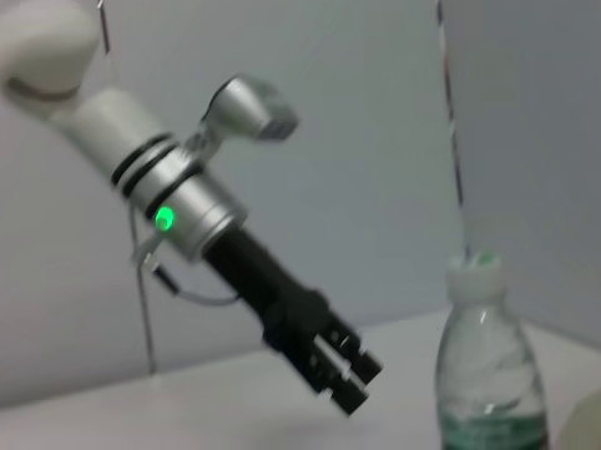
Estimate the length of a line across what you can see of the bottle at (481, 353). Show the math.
True span ≈ 5.1 cm
Edges: (438, 357), (532, 350)
Apparent span = sqrt((532 - 438)^2 + (357 - 350)^2) = 94 px
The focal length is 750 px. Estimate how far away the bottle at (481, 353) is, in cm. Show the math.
Distance = focal length * true span / apparent span = 750 * 5.1 / 94 = 40.7 cm
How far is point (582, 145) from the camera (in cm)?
74.5
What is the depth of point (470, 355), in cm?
40.2
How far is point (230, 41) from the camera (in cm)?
86.5
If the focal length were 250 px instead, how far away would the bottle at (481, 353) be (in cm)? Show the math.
Distance = focal length * true span / apparent span = 250 * 5.1 / 94 = 13.6 cm
